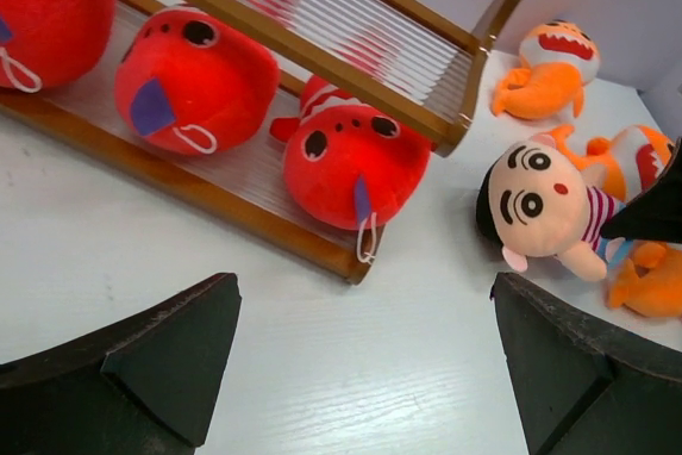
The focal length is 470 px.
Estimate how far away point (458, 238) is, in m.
0.492
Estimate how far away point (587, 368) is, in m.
0.081
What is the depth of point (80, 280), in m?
0.315
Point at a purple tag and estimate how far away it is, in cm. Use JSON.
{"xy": [151, 114], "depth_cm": 29.2}
